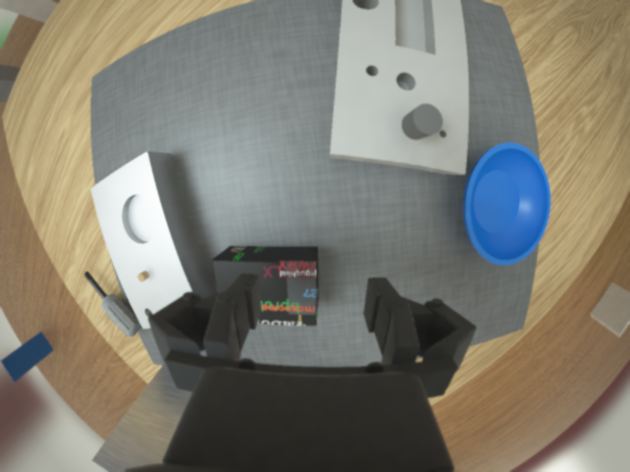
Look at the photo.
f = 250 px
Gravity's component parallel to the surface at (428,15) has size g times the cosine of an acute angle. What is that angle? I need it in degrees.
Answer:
3°.
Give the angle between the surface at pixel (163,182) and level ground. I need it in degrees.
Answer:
90°.
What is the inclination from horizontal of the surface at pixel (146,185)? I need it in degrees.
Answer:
0°.
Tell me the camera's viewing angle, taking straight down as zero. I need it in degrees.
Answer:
14°.
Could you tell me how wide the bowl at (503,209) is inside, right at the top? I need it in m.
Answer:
0.084 m.
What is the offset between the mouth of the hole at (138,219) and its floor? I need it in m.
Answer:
0.008 m.
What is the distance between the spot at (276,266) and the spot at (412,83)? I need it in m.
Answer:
0.142 m.
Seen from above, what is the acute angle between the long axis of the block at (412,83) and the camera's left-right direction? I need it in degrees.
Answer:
85°.
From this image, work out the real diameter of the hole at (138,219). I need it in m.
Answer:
0.037 m.
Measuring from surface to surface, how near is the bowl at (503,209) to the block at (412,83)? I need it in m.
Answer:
0.009 m.
